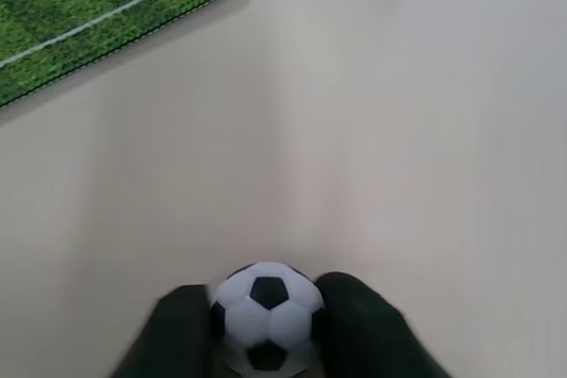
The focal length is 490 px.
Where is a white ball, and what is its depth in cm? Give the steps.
Pixel: (269, 324)
Edges: (221, 322), (312, 322)
Size in pixels = 312 - 221 = 91 px
True size ≈ 1.6 cm
Distance from the camera = focal length × true size / size in pixels = 490 × 1.6 / 91 = 8.6 cm
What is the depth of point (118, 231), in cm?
11.6
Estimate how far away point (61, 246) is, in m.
0.11
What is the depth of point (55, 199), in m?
0.12
